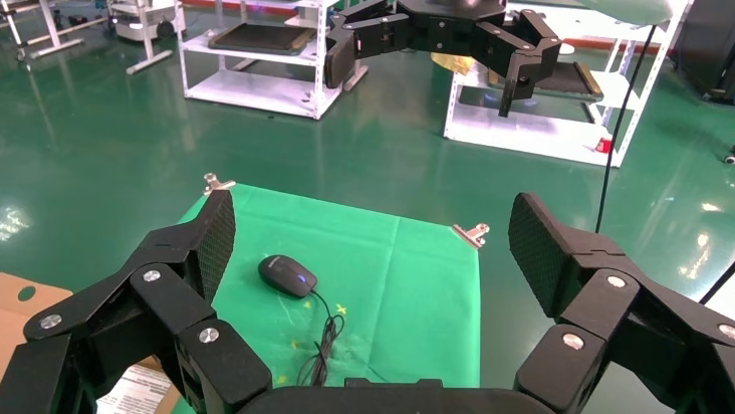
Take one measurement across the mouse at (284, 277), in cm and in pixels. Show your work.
Real size: about 5.5 cm
Edge pixels: (277, 289), (295, 262)
Size in the image = sqrt((295 - 277)^2 + (289 - 262)^2) = 32 px
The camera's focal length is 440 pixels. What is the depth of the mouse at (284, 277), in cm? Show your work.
Distance from the camera = focal length * real size / size in the image = 440 * 5.5 / 32 = 75.6 cm
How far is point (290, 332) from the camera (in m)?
0.68
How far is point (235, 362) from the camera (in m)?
0.08
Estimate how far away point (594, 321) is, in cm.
9.0
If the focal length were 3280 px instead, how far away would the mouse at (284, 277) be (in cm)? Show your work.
Distance from the camera = focal length * real size / size in the image = 3280 * 5.5 / 32 = 563.8 cm
